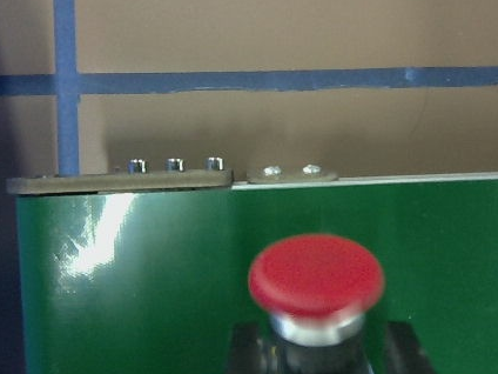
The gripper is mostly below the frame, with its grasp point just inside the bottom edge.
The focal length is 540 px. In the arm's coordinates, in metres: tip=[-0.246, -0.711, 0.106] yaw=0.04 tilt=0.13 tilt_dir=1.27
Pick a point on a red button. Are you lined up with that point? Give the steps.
Red button: pixel (310, 276)
Going straight down, the gripper lands at: (320, 356)
Offset right in the picture ≈ -0.002 m
Offset up in the picture ≈ 0.022 m
Picture right, in the arm's axes = (cos(yaw), sin(yaw)) = (cos(0.04), sin(0.04)) = (0.999, 0.040)
Picture up, in the arm's axes = (-sin(yaw), cos(yaw)) = (-0.040, 0.999)
Move = offset right · picture right + offset up · picture up = -0.002 · (0.999, 0.040) + 0.022 · (-0.040, 0.999) = (-0.003, 0.022) m
Target = tip + move = (-0.246, -0.711) + (-0.003, 0.022) = (-0.249, -0.689) m
Distance to move = √((-0.003)² + 0.022²) = 0.022 m
Lined up (within 0.02 m)? 0.022 ≥ 0.02, so no
